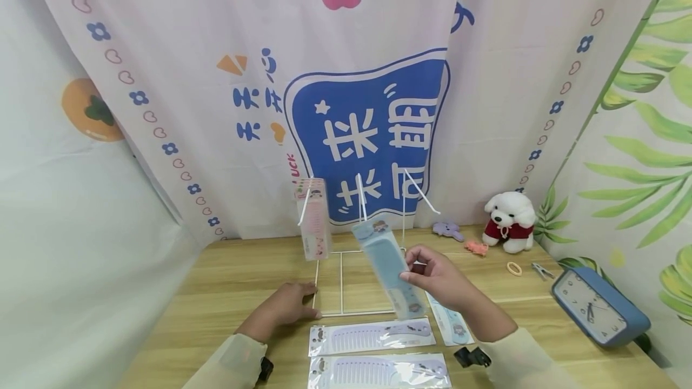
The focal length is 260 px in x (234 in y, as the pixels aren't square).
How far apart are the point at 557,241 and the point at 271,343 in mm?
763

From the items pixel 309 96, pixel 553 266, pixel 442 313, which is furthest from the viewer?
pixel 553 266

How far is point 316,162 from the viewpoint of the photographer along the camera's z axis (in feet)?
2.073

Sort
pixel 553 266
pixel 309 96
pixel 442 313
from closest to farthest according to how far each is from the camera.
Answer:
1. pixel 309 96
2. pixel 442 313
3. pixel 553 266

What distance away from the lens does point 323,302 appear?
61.9 centimetres

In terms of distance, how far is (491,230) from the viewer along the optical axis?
2.507 ft

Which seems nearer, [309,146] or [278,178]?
[309,146]

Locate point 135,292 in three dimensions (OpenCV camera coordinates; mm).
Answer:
(-473, 234, 564)

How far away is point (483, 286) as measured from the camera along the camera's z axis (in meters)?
0.651

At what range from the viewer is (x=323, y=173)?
0.650 m

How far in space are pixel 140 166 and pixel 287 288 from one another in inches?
18.74

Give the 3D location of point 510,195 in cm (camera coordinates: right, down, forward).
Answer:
(40.9, 0.1, 67.9)

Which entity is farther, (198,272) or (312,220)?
(198,272)

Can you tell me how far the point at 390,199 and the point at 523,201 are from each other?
0.342m

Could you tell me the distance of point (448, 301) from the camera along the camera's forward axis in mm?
415

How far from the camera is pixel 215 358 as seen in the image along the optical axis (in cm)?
41.0

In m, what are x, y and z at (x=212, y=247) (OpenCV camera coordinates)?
(-0.439, 0.180, 0.806)

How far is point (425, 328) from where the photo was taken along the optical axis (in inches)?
21.79

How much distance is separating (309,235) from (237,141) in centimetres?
30.4

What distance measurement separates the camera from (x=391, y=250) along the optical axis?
441 mm

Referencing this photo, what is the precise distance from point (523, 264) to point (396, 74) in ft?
2.033

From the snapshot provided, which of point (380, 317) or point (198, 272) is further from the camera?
point (198, 272)

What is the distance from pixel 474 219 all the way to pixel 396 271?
0.491 meters
